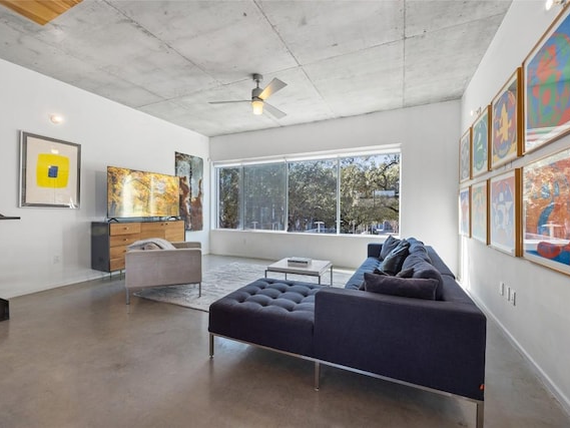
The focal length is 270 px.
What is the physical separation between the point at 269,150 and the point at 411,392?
5242 millimetres

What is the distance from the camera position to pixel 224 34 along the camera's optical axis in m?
2.84

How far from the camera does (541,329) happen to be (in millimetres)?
1932

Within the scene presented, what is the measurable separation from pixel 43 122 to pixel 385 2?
178 inches

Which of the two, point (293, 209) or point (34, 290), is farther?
point (293, 209)

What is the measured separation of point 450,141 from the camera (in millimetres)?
4661

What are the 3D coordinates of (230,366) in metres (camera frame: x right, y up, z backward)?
(-0.41, -1.14, -2.01)

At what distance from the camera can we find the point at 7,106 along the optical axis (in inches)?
132

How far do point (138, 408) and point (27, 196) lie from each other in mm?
3533

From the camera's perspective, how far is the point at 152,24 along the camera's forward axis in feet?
8.79

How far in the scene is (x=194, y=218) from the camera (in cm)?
640

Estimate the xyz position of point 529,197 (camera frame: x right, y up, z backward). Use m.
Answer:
(1.82, 0.12, -2.06)

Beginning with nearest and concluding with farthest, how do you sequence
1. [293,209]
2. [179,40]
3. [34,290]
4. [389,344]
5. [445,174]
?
[389,344] → [179,40] → [34,290] → [445,174] → [293,209]

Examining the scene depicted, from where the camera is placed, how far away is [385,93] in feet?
14.3

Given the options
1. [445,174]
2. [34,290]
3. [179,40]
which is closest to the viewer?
[179,40]

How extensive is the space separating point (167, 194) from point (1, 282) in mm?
2658

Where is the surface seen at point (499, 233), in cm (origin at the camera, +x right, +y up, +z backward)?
(203, -18, -262)

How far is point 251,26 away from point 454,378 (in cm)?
329

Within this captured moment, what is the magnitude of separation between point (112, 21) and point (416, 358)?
382 cm

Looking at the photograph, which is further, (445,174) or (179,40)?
(445,174)

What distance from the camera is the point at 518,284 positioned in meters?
2.30

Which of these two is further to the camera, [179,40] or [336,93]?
[336,93]

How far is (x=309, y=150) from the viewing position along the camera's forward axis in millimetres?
5757
